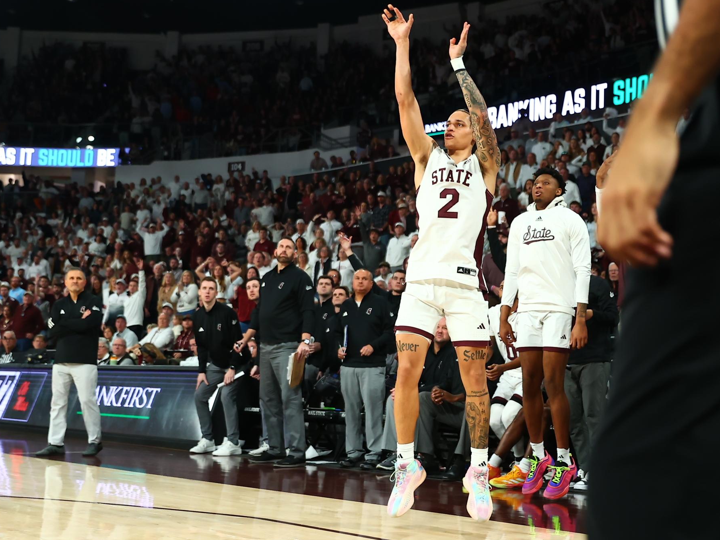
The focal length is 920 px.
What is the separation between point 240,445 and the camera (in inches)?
455

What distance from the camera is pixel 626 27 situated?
20839 mm

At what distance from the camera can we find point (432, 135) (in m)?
22.7

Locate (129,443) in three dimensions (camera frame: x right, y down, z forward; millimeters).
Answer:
(-3157, 2393, 13022)

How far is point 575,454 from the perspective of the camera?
838cm

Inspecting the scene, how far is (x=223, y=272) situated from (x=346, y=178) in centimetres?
563

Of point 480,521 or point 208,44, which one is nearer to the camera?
point 480,521

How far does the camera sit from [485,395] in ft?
20.5

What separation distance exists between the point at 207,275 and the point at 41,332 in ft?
21.3

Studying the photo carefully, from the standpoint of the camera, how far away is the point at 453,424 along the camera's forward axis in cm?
903

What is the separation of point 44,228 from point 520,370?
22.0m

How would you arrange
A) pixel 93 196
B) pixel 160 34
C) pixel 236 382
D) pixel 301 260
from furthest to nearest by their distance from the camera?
pixel 160 34 → pixel 93 196 → pixel 301 260 → pixel 236 382

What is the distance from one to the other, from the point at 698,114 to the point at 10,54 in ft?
121

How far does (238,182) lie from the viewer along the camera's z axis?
25.6 m

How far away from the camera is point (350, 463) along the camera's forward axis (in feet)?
32.7

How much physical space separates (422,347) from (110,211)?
76.0ft

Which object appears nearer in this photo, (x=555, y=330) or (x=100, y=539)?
(x=100, y=539)

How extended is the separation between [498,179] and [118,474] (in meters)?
9.22

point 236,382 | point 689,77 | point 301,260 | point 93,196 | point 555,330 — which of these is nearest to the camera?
point 689,77

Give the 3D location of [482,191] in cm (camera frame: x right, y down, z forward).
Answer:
(85, -54, 631)

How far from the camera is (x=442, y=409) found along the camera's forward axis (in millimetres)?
9036

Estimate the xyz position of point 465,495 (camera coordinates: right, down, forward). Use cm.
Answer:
(84, 181, 733)

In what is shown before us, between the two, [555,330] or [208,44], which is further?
[208,44]
